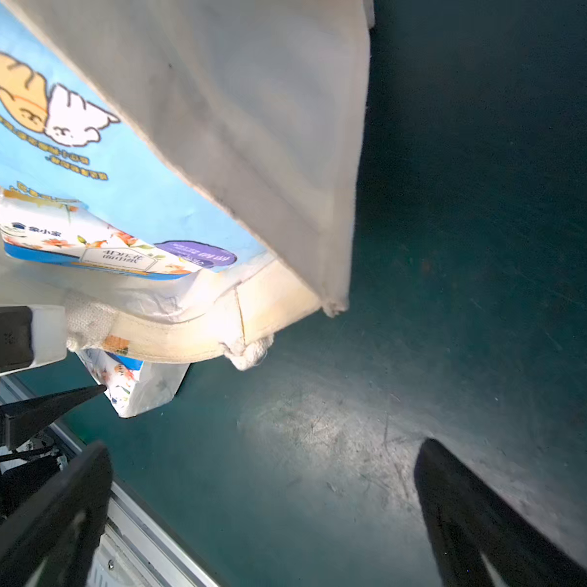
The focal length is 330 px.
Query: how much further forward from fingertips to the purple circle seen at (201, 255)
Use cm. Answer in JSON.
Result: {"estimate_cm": 9.7}
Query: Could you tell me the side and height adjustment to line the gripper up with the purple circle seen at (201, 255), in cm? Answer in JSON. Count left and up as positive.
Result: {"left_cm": 2.9, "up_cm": 2.3}
